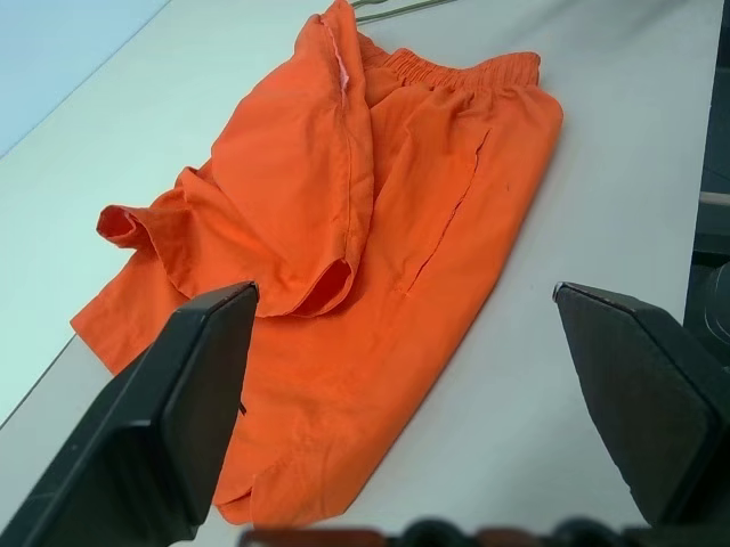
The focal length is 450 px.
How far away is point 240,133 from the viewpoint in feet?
1.08

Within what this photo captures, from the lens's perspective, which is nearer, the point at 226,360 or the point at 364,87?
the point at 226,360

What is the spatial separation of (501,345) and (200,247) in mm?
218

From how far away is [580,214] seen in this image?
25.2 centimetres

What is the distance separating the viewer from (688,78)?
0.922ft

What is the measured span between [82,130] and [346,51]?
388mm

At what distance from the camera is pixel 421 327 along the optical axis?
231mm

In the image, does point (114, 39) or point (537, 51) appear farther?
point (114, 39)

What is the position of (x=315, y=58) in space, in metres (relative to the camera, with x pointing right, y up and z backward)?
(-0.037, 0.160, -0.333)

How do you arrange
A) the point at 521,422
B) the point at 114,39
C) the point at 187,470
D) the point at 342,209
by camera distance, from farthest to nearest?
the point at 114,39 → the point at 342,209 → the point at 521,422 → the point at 187,470

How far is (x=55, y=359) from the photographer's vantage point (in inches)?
12.63

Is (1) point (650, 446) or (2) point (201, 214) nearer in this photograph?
(1) point (650, 446)

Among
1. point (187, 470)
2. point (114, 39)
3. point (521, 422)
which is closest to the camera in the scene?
point (187, 470)

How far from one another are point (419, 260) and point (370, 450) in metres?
0.11

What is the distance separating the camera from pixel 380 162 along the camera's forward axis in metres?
0.31

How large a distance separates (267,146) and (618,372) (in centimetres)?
28.3

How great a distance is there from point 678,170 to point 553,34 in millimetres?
174

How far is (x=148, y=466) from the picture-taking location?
2.41 inches

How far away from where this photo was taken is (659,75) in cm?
29.1

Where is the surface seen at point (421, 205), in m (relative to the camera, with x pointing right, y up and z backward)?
(0.035, 0.043, -0.284)

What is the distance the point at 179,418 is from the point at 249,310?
0.126 ft

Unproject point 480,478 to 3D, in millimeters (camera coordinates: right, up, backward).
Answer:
(49, -87, -191)

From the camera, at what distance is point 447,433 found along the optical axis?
207mm
